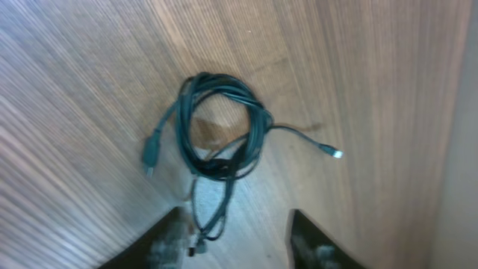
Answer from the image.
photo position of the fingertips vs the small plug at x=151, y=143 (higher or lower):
lower
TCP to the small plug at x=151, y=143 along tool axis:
5 in
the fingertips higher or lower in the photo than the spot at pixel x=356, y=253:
higher
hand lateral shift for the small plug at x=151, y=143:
3 in to the left
